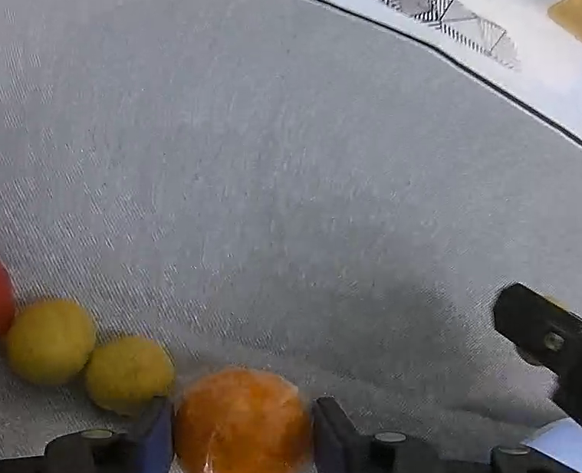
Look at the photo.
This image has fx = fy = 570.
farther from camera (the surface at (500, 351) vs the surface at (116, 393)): The surface at (500, 351)
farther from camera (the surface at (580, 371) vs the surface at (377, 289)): The surface at (377, 289)
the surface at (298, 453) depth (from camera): 132 mm
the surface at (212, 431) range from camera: 128 mm
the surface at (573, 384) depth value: 125 mm
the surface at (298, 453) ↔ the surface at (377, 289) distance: 118 mm
